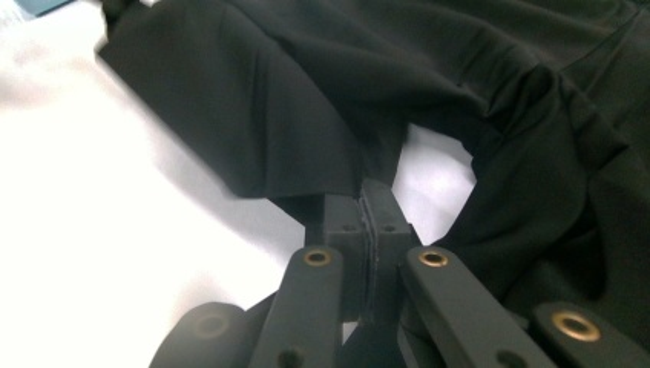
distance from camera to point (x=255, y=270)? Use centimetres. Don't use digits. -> thirteen centimetres
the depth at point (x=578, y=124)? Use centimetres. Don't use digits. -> twelve centimetres
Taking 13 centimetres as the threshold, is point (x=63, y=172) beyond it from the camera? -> yes
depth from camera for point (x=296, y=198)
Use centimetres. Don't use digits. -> twelve centimetres
